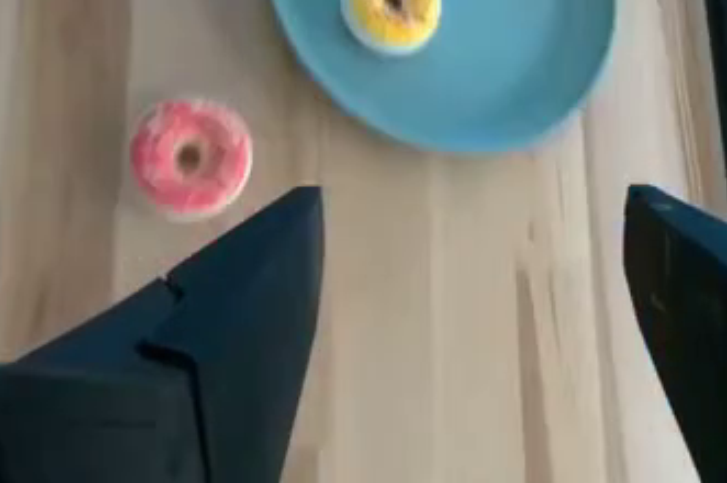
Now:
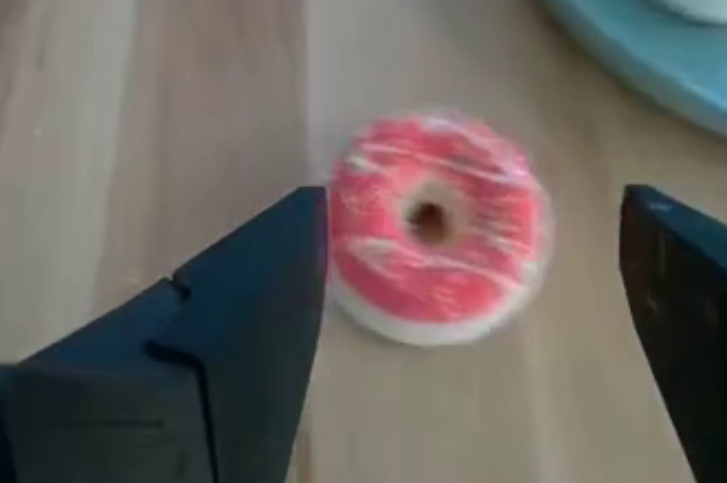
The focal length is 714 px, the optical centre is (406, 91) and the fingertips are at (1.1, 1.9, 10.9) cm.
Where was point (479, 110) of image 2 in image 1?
[225, 98]
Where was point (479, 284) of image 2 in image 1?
[210, 194]
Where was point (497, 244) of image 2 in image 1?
[222, 177]
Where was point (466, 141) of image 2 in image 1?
[214, 120]
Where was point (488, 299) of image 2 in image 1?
[213, 202]
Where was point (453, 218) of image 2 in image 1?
[202, 159]
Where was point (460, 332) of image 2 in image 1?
[197, 217]
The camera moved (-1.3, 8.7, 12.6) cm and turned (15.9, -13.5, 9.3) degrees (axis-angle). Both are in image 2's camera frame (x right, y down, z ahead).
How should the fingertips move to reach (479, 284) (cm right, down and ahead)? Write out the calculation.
Same point in image 1: (210, 194)
Lens distortion: small
Without the rotation = (210, 194) rotated by (-15.9, 13.5, -9.3) degrees = (411, 422)
Disparity in y = 422 - 284 = 138 px
Pixels from centre = 422 - 91 = 331 px
Depth = (focal length · move down - pixels from centre · move ahead) / disparity = (714 · 8.7 - 331 · 12.6) / 138 = (6211.8 - 4170.6) / 138 = 2041.2 / 138 = 14.8 cm
Right of the camera = (x - centre x) · depth / focal length = (479 - 406) · 14.8 / 714 = 1.5 cm
Down from the camera = (y - centre y) · depth / focal length = (284 - 91) · 14.8 / 714 = 4.0 cm
From the fingertips = (right, down, depth) - fingertips = (1.5, 4.0, 14.8) - (1.1, 1.9, 10.9) = (0.4, 2.1, 3.9) cm
Between the fingers? no
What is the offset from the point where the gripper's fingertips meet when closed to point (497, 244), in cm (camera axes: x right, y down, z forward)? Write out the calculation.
Same point in image 1: (222, 177)
Lens distortion: small
Without the rotation = (222, 177) rotated by (-15.9, 13.5, -9.3) degrees = (421, 402)
Disparity in y = 402 - 244 = 158 px
Pixels from centre = 402 - 91 = 311 px
Depth = (focal length · move down - pixels from centre · move ahead) / disparity = (714 · 8.7 - 311 · 12.6) / 158 = (6211.8 - 3918.6) / 158 = 2293.2 / 158 = 14.5 cm
Right of the camera = (x - centre x) · depth / focal length = (497 - 406) · 14.5 / 714 = 1.8 cm
Down from the camera = (y - centre y) · depth / focal length = (244 - 91) · 14.5 / 714 = 3.1 cm
From the fingertips = (right, down, depth) - fingertips = (1.8, 3.1, 14.5) - (1.1, 1.9, 10.9) = (0.7, 1.2, 3.6) cm
Between the fingers? no
